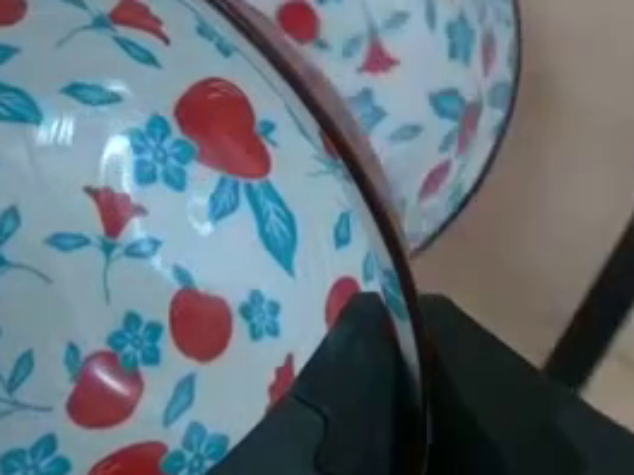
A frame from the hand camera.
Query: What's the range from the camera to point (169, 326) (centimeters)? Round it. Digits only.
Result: 16
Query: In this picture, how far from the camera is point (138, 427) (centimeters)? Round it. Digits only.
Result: 16
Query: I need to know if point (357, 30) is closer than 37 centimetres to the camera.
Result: yes
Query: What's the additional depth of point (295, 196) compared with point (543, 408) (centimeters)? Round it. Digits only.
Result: 6
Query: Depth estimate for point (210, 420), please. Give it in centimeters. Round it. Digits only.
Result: 15
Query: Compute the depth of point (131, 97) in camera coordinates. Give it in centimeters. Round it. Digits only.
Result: 14
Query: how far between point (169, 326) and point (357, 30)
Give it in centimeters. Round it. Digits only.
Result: 11
